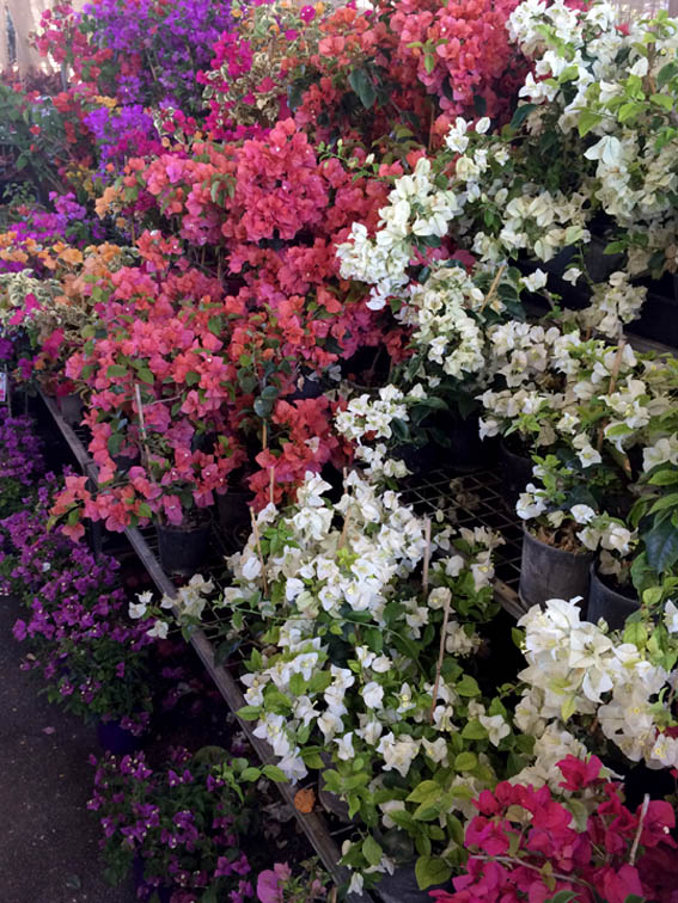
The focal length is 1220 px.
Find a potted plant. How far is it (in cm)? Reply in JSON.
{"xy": [372, 665], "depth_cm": 225.7}
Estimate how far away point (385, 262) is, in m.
2.630
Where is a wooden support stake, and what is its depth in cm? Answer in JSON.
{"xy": [612, 384], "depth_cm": 223.1}
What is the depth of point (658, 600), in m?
1.971
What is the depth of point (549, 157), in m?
2.694
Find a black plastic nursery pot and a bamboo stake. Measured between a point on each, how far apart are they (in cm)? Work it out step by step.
Black plastic nursery pot: at (551, 572), depth ≈ 235.7 cm
Bamboo stake: at (440, 656), depth ≈ 219.3 cm
Gap in the image plane ≈ 26.4 cm
Depth gap = 235.7 − 219.3 = 16.4 cm
Straight-line distance = √(gap in the image plane² + depth gap²) = √(26.4² + 16.4²) = 31.1 cm
